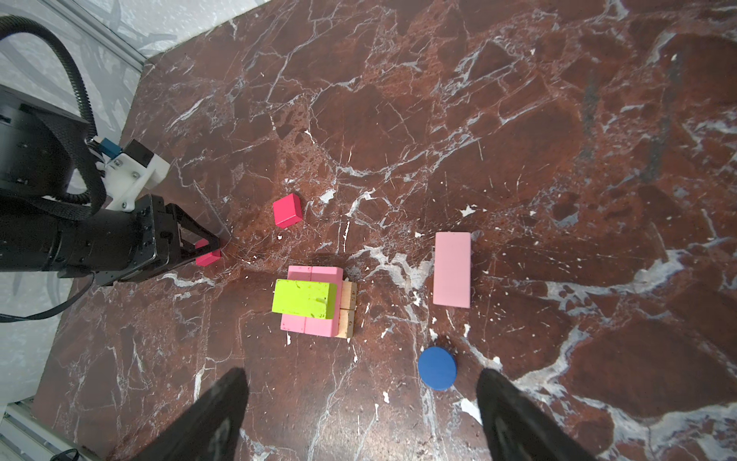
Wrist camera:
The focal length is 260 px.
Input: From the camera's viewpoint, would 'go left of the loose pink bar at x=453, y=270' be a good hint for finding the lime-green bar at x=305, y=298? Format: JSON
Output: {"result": "yes"}
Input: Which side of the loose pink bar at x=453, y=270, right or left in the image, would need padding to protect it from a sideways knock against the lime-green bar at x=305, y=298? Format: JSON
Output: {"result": "left"}
